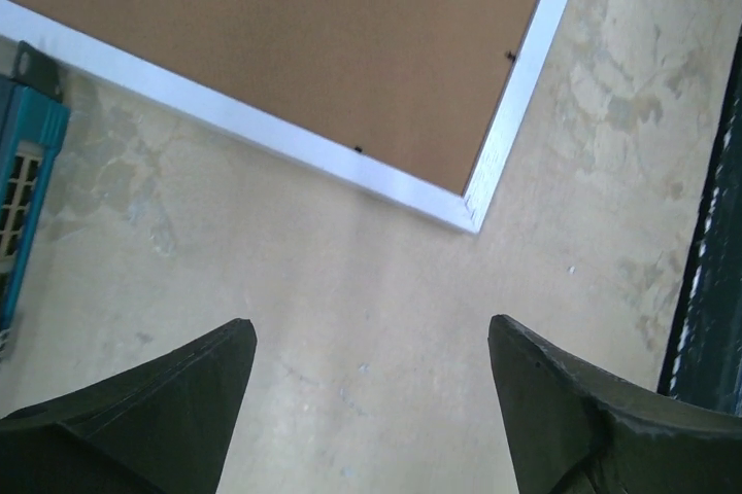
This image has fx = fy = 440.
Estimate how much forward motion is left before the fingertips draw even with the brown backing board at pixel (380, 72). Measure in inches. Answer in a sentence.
Measured along the approach axis, the fingertips are short of the brown backing board at pixel (380, 72) by 7.2 in.
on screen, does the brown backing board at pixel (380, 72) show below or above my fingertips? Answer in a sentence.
The brown backing board at pixel (380, 72) appears above the fingertips in the photo.
